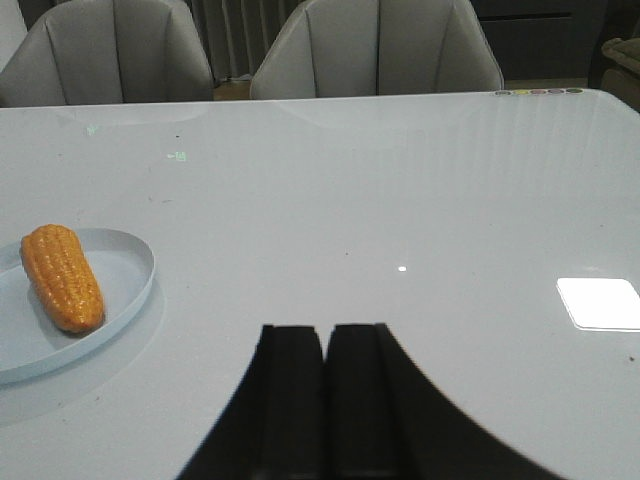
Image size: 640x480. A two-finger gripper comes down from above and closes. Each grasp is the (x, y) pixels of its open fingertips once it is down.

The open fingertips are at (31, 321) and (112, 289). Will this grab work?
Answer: Yes

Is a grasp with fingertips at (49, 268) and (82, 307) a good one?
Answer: No

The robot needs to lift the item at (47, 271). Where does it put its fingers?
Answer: [[22, 305], [107, 275]]

